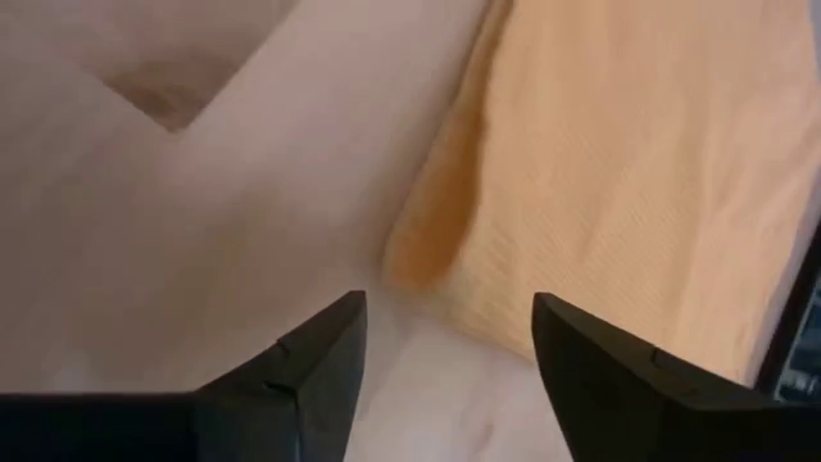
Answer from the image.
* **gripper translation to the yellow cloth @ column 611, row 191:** right: 0.092 m, then up: 0.001 m, then forward: 0.111 m
